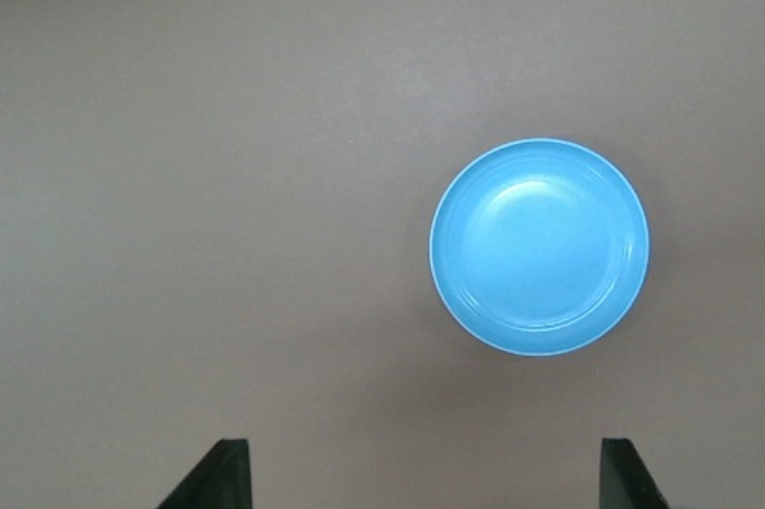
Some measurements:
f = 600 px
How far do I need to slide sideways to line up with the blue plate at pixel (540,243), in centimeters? right: 7.9
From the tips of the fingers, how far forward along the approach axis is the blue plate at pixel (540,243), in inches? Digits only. 15.3
